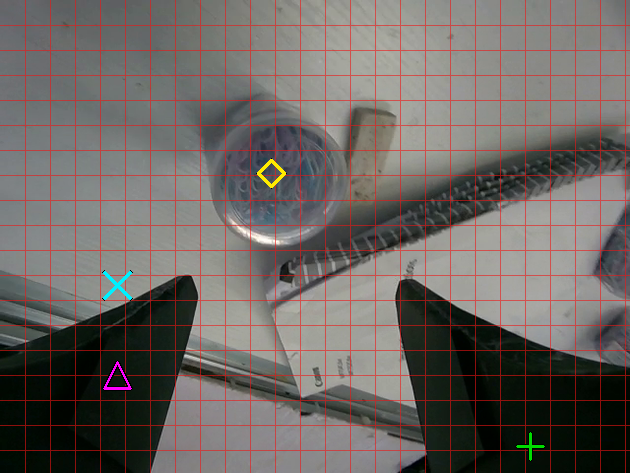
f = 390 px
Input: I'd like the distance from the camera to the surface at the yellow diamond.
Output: 6.6 inches
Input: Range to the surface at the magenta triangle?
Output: 3.6 inches
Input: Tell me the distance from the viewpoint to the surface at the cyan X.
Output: 9.2 inches
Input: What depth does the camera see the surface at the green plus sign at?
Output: 2.5 inches
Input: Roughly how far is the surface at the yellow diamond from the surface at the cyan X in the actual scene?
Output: 5.2 inches
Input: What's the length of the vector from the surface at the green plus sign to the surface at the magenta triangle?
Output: 3.4 inches
